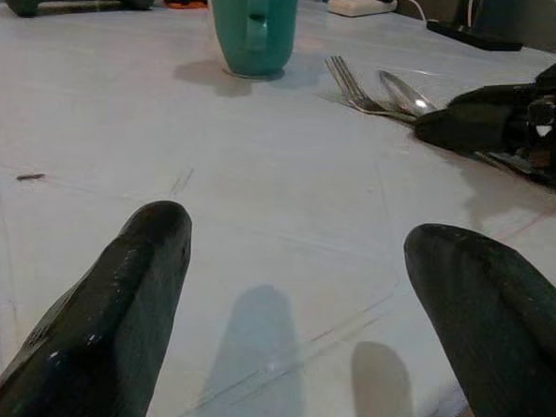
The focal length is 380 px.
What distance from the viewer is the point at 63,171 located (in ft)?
0.654

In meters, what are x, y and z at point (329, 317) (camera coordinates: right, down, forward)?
(0.018, 0.039, 0.135)

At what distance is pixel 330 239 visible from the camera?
169 millimetres

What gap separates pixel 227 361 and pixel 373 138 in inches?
7.42

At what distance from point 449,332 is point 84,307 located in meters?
0.075

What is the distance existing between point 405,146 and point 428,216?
77 millimetres

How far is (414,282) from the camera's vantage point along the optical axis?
10.5 cm

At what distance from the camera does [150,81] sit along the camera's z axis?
1.051 ft

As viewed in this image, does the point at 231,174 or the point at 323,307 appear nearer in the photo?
the point at 323,307

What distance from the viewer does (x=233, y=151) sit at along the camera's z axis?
0.753ft

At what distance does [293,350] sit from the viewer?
12.3 centimetres

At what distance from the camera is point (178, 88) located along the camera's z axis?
1.021 feet

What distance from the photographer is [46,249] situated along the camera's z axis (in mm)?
150

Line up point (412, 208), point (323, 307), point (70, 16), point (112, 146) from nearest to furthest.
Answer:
1. point (323, 307)
2. point (412, 208)
3. point (112, 146)
4. point (70, 16)

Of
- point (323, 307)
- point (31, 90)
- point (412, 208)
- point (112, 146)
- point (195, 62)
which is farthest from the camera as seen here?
point (195, 62)

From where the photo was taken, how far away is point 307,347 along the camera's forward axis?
0.124 metres

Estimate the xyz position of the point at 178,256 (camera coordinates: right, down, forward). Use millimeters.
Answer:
(-24, 12, 92)

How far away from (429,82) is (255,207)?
27.4 centimetres

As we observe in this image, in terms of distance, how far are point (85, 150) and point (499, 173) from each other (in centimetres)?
24.6

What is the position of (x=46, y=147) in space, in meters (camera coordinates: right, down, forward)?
(-0.135, -0.035, 0.218)

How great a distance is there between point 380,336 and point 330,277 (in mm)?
30

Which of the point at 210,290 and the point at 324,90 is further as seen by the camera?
the point at 324,90

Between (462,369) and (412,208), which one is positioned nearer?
(462,369)
